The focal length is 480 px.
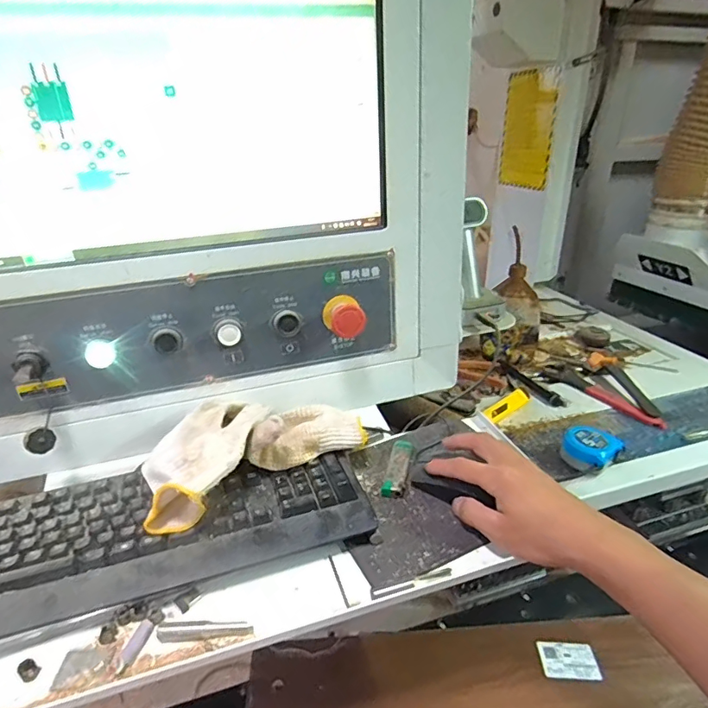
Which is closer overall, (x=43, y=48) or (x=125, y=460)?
(x=43, y=48)

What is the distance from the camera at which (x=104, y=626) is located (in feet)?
1.279

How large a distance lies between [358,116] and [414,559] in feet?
1.432

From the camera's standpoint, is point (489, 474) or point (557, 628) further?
point (557, 628)

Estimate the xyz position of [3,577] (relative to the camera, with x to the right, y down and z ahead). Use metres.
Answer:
(-0.290, 0.185, 0.401)

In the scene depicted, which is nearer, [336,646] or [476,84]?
[336,646]

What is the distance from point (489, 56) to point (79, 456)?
1.307m

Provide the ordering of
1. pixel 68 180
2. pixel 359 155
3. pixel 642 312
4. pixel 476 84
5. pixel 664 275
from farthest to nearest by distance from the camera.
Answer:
pixel 476 84 > pixel 642 312 > pixel 664 275 > pixel 359 155 > pixel 68 180

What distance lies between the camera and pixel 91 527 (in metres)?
0.449

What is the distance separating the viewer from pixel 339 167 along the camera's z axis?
51.4cm

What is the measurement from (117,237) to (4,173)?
0.334 ft

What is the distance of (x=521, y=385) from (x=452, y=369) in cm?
30.3

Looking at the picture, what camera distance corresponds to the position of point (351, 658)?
22.01 inches

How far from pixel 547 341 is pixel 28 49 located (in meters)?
1.016

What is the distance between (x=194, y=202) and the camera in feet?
1.598

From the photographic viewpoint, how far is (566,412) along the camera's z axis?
0.812m

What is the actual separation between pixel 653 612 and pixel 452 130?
0.473 metres

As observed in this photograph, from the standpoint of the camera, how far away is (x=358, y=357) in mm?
598

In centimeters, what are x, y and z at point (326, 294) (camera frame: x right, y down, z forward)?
(-3.1, -6.8, 55.8)

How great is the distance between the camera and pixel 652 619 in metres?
0.361

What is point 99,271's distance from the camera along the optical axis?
1.550 ft

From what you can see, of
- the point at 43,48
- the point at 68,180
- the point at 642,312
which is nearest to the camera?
the point at 43,48

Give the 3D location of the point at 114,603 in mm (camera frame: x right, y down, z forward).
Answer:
(-196, 203, 395)
